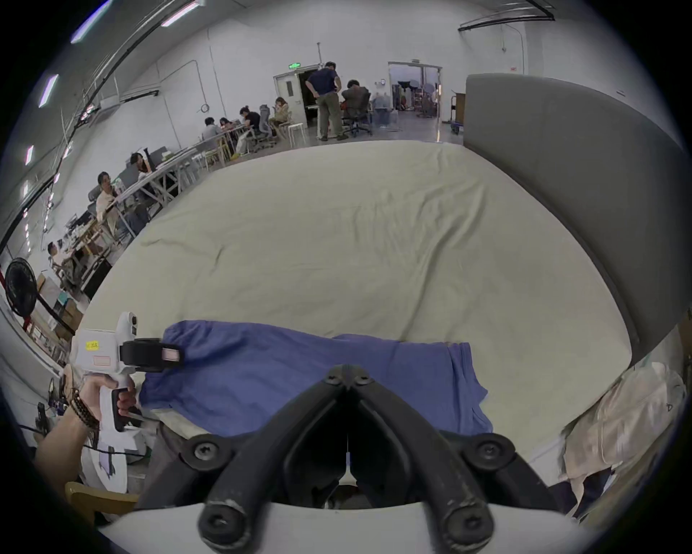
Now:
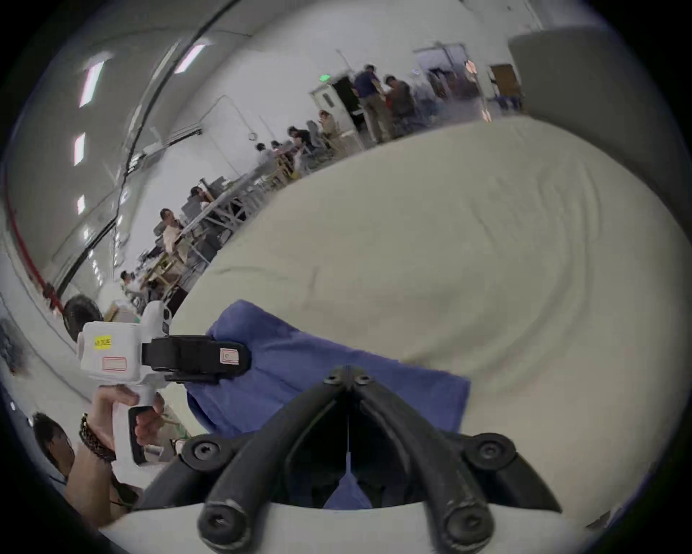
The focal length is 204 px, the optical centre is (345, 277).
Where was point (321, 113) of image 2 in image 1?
[278, 99]
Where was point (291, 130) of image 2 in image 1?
[243, 110]
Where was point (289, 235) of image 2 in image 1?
[210, 216]
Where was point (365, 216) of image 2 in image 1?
[272, 209]
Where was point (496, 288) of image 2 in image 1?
[345, 270]
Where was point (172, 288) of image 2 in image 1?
[98, 259]
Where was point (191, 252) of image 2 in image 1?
[120, 222]
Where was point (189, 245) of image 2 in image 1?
[118, 214]
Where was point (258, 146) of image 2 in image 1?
[207, 120]
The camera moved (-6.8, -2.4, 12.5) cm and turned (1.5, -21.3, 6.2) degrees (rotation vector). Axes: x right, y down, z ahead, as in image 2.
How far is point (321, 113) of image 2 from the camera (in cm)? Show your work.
In image 1: (278, 99)
Lens distortion: too large to triangulate
Depth: about 443.8 cm
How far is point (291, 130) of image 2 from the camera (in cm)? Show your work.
In image 1: (243, 110)
Lens distortion: too large to triangulate
Depth: about 391.8 cm
